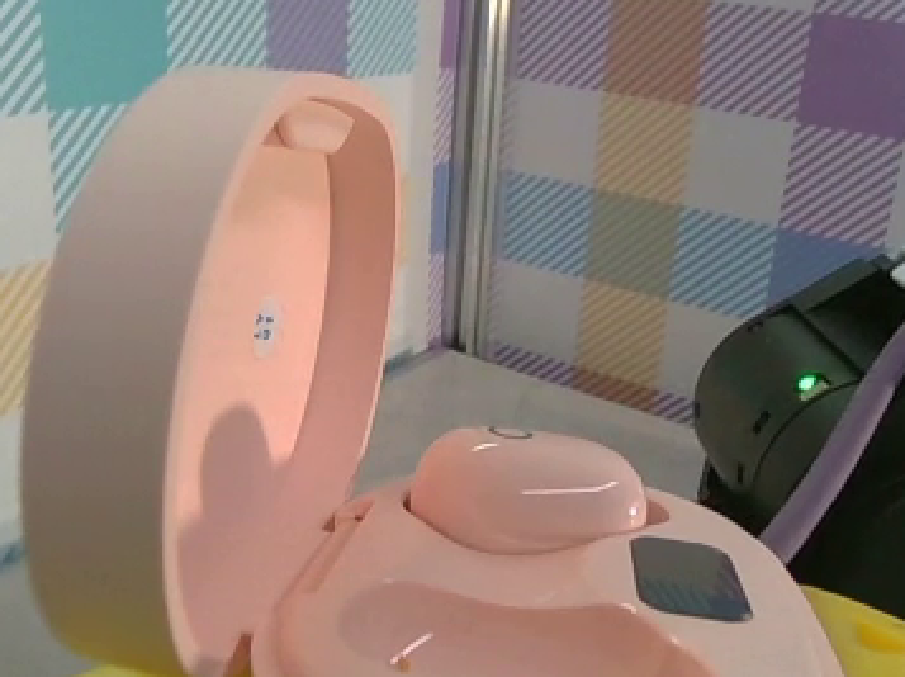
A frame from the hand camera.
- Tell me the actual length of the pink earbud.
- Estimated 2.0 cm.
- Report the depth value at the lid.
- That's 8.6 cm.
